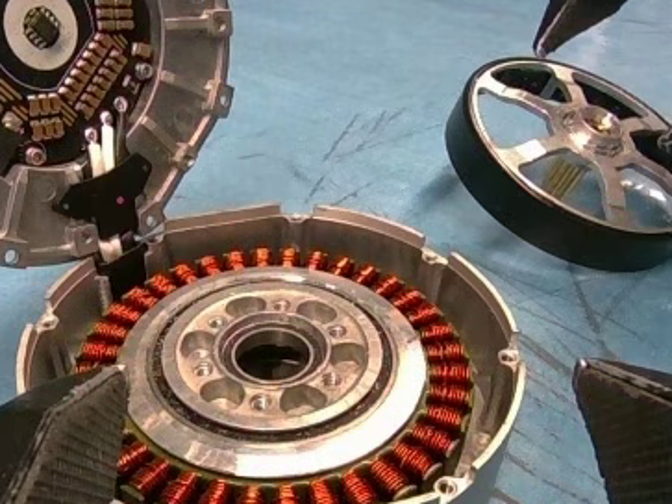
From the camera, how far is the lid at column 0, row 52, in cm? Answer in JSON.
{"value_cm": 13.1}
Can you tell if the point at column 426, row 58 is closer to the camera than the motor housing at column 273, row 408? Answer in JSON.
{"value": false}
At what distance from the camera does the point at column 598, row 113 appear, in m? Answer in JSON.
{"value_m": 0.250}
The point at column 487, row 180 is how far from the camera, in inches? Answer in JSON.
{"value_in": 8.6}
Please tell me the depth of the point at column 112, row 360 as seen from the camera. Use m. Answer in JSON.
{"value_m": 0.140}
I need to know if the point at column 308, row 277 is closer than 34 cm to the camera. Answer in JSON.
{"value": true}
